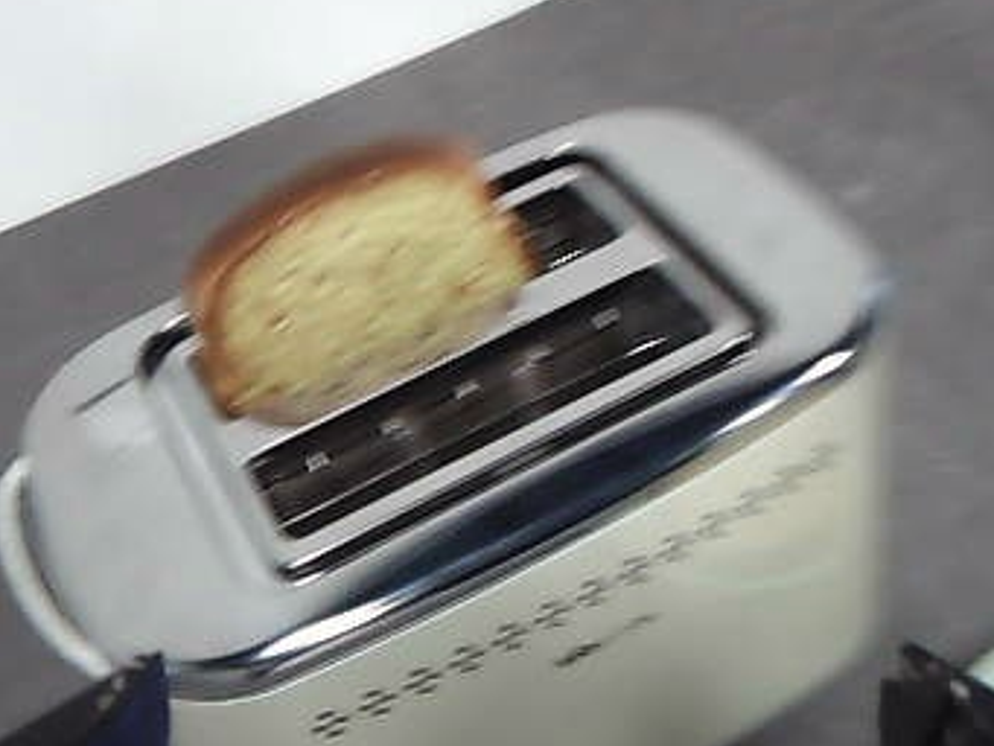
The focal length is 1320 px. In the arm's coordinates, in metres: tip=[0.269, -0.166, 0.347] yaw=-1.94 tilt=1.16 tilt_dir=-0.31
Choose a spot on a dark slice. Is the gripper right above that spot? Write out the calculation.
Dark slice: at (357, 275)
Spot straight below the gripper: below the picture
Gap right in the picture ≈ -0.069 m
Gap up in the picture ≈ 0.236 m
Picture right, in the arm's axes = (cos(yaw), sin(yaw)) = (cos(-1.94), sin(-1.94)) = (-0.361, -0.933)
Picture up, in the arm's axes = (-sin(yaw), cos(yaw)) = (0.933, -0.361)
Move = gap right × picture right + gap up × picture up = -0.069 × (-0.361, -0.933) + 0.236 × (0.933, -0.361) = (0.245, -0.021) m
New position = tip + move = (0.269, -0.166) + (0.245, -0.021) = (0.514, -0.187) m
Distance to move = √(0.245² + (-0.021)²) = 0.246 m
Lined up (within 0.02 m)? 0.246 ≥ 0.02, so no
